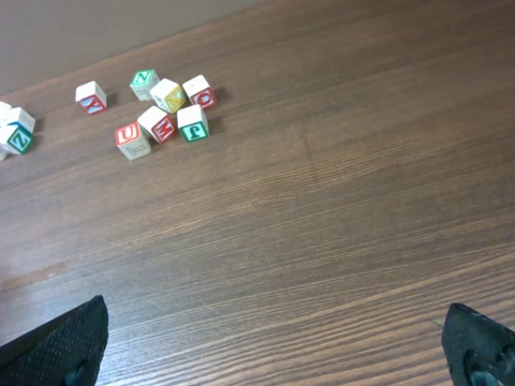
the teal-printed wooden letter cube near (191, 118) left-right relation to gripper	left
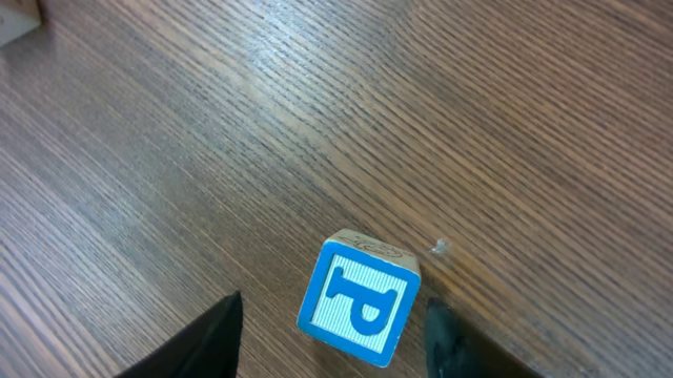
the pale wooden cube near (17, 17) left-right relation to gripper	left
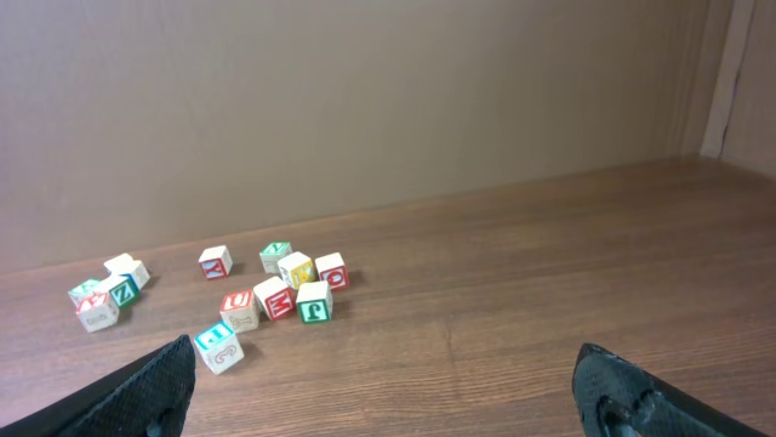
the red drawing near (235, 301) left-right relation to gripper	left
